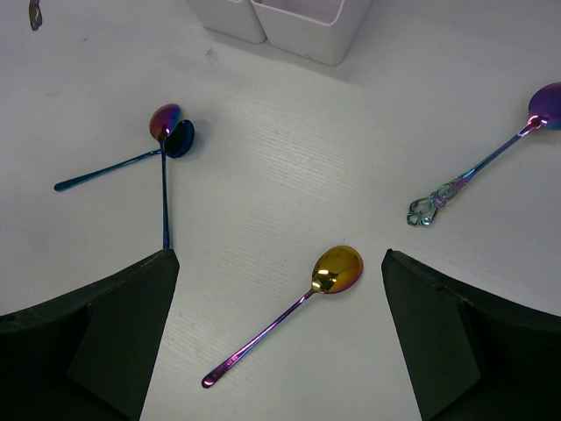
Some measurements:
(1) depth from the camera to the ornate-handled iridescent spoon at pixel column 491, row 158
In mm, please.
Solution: 314 millimeters
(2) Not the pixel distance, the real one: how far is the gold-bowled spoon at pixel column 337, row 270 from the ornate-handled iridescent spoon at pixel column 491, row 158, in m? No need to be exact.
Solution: 0.17 meters
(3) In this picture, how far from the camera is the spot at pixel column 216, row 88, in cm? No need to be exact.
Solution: 40 centimeters
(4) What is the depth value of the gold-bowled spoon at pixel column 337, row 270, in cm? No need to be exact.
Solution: 33 centimeters
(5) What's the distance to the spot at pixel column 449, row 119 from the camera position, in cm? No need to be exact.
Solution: 34 centimeters
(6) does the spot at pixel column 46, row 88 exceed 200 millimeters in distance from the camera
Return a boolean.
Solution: true
